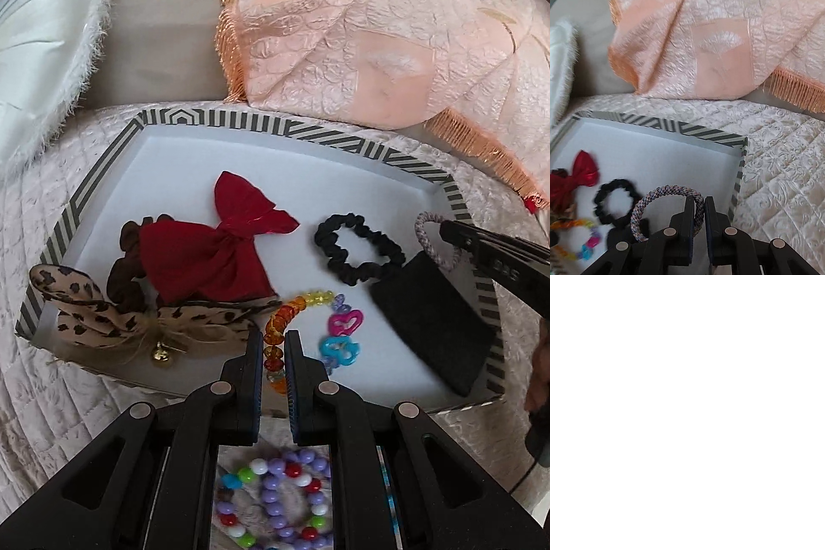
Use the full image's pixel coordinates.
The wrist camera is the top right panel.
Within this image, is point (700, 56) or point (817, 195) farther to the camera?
point (700, 56)

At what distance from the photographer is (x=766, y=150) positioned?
0.610 feet

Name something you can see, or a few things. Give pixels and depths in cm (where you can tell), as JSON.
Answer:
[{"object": "quilt", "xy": [807, 185], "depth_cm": 14.1}, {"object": "braided grey-lilac bracelet", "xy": [654, 200]}]

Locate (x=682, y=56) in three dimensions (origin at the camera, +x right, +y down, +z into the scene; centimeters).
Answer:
(-1.0, -14.9, 25.3)

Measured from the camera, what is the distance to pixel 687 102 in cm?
28.4

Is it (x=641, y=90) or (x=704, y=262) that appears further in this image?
(x=641, y=90)

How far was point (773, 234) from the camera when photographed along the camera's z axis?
4.48 inches

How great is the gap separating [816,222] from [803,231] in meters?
0.023

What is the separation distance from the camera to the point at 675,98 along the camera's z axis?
29.5 cm

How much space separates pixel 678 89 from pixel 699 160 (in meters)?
0.157

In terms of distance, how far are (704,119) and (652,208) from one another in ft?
0.501

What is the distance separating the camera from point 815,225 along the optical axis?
0.105 metres

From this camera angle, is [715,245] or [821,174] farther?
[821,174]

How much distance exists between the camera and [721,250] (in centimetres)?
5.9

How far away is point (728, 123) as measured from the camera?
0.230m

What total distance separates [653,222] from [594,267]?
102 millimetres

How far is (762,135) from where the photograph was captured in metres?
0.205

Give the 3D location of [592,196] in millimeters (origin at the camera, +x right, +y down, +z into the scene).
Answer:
(-127, 72, 165)
